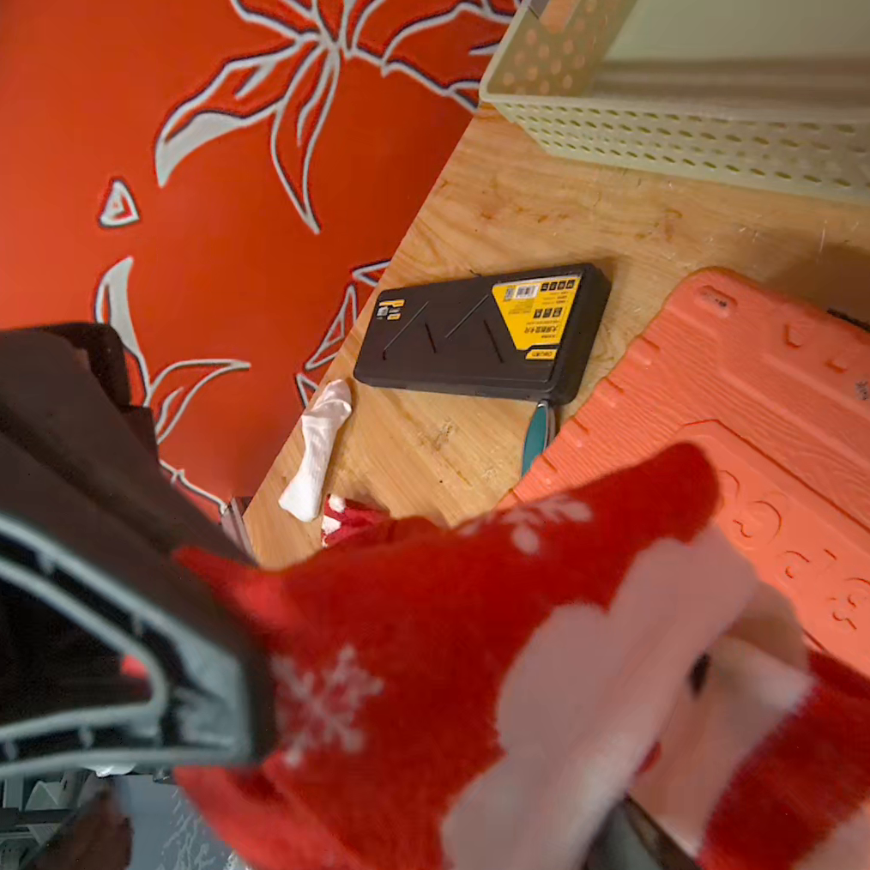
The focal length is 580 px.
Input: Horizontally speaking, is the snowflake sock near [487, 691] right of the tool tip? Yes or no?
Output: yes
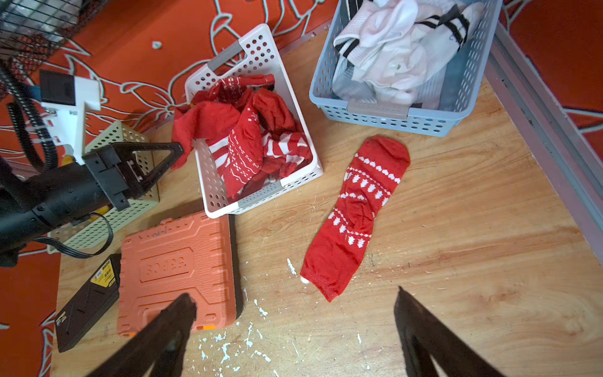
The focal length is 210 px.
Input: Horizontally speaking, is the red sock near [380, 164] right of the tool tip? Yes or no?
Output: yes
